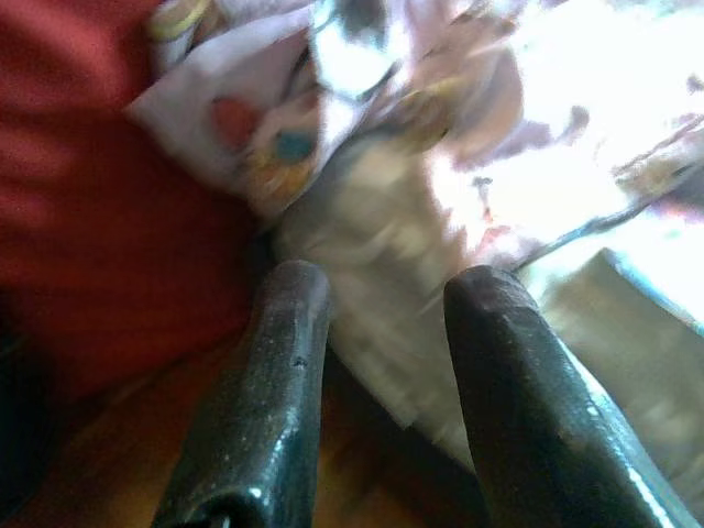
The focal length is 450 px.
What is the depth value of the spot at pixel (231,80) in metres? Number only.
0.432
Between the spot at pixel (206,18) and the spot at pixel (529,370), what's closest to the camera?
spot at pixel (529,370)
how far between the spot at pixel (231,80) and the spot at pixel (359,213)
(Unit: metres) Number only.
0.181
